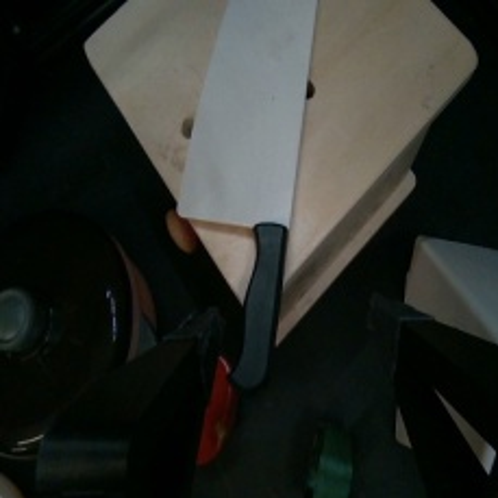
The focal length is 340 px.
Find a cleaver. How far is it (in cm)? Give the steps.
Pixel: (257, 166)
Opposite edges: (182, 182), (292, 196)
Size in the image = √((292 − 182)² + (196 − 182)²) = 111 px
Actual size ≈ 5.0 cm
Distance from the camera = focal length × actual size / size in the image = 340 × 5.0 / 111 = 15.3 cm
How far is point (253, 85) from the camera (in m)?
0.16
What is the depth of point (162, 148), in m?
0.16
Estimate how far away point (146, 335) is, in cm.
22.1
